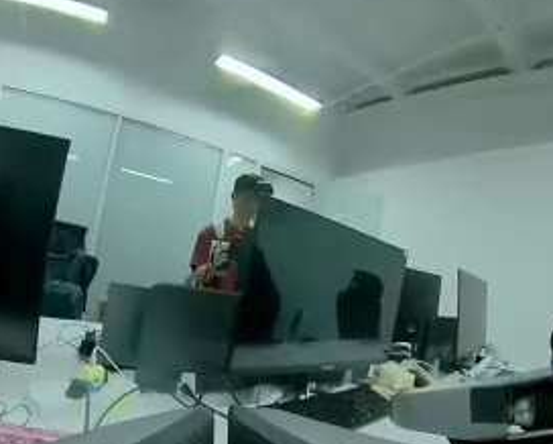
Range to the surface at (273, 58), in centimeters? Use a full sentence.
Looking through the camera, the surface at (273, 58) is about 399.6 cm away.
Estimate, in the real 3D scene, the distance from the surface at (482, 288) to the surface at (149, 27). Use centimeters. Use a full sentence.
distance from the surface at (482, 288) to the surface at (149, 27) is roughly 428.8 cm
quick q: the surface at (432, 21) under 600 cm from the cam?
Yes.
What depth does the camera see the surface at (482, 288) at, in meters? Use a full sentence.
The surface at (482, 288) has a depth from the camera of 1.666 m.
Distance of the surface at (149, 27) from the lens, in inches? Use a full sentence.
The range from the camera to the surface at (149, 27) is 132.7 in.
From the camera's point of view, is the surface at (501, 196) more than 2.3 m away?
Yes.
